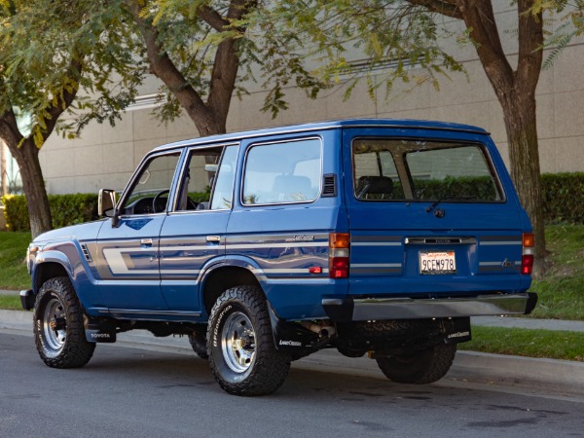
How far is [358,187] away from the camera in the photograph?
8.04m

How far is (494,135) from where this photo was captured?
1998cm

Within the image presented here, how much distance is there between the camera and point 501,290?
8.48m

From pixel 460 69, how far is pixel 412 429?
911cm

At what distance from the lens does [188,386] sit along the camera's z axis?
30.7ft

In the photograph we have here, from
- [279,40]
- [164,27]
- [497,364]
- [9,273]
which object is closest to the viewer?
[497,364]

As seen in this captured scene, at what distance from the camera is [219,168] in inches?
359

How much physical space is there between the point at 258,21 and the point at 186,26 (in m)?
3.14

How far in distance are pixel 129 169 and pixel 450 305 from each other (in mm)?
20602

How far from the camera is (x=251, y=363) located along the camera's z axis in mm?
8367

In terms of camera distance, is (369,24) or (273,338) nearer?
(273,338)

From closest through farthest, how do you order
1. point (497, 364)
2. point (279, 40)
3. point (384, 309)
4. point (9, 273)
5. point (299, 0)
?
point (384, 309), point (497, 364), point (299, 0), point (279, 40), point (9, 273)

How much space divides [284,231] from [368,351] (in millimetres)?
1492

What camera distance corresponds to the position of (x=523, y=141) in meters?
14.7

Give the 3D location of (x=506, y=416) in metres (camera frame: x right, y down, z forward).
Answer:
(1.56, 1.43, 7.73)

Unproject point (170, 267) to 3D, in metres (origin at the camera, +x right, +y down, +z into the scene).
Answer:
(-1.03, 0.41, 9.11)

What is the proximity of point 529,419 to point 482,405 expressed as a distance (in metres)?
0.68

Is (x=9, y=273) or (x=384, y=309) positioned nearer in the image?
(x=384, y=309)

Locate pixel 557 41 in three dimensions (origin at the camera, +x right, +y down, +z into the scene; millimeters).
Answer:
(2437, -1632, 9805)

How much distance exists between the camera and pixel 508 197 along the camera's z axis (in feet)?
28.5

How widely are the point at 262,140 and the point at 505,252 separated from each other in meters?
2.15

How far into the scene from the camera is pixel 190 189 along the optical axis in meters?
11.5
